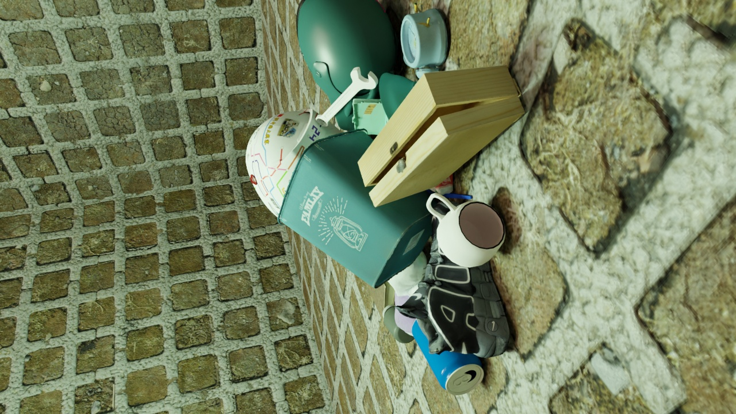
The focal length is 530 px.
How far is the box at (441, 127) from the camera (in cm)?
73.0
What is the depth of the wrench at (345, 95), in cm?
99.2
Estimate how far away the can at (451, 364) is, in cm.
92.6
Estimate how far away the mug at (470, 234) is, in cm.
75.3
